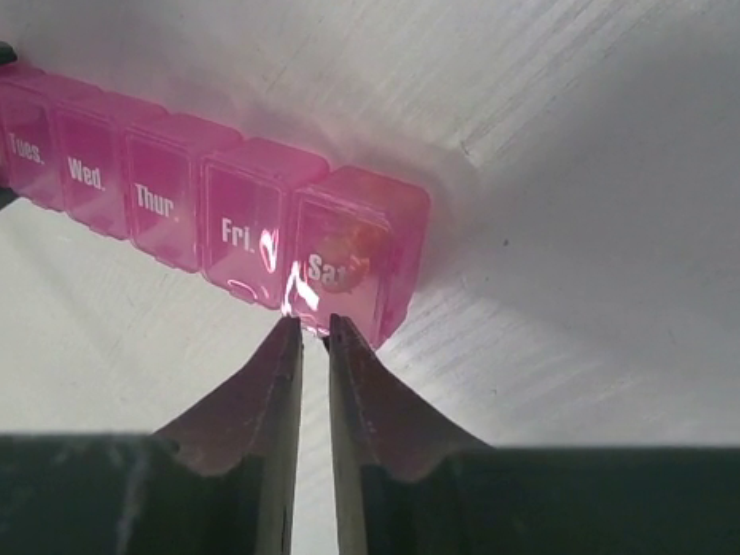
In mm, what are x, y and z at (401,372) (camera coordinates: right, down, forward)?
(9, 27, 180)

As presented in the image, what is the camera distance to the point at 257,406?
0.292ft

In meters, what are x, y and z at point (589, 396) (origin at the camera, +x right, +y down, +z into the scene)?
(0.053, 0.029, 0.155)

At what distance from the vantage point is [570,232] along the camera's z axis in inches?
5.50

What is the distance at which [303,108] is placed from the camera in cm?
15.9

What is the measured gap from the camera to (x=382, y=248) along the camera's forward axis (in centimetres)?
13.8

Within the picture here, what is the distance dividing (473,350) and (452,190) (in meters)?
0.04

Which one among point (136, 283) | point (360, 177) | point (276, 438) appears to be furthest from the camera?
point (136, 283)

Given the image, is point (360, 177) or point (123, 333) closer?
point (360, 177)

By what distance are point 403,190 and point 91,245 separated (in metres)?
0.14

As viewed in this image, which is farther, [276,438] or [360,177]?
[360,177]

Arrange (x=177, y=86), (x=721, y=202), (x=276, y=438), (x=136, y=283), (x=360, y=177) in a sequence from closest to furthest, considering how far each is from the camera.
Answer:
(x=276, y=438)
(x=721, y=202)
(x=360, y=177)
(x=177, y=86)
(x=136, y=283)

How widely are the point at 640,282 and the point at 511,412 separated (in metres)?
0.05

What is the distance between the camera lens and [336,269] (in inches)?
5.71

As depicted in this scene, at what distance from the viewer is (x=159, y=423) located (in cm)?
25.9

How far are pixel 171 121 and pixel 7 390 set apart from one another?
0.774 ft

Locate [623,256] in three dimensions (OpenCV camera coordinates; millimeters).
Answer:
(54, -5, 136)

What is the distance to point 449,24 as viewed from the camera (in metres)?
0.13

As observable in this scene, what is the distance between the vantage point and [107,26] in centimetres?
17.9

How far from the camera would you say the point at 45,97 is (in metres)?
0.17

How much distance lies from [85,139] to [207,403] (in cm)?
11.7

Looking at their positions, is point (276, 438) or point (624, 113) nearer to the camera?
point (276, 438)

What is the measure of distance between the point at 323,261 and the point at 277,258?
1.4 cm
